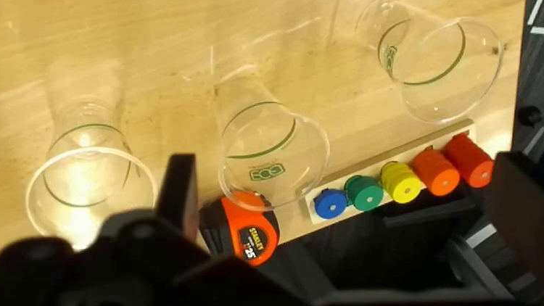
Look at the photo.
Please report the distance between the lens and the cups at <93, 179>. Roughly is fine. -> 506 millimeters
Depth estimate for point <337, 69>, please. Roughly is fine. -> 545 millimeters
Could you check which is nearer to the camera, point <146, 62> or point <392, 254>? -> Point <146, 62>
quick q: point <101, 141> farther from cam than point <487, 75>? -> No
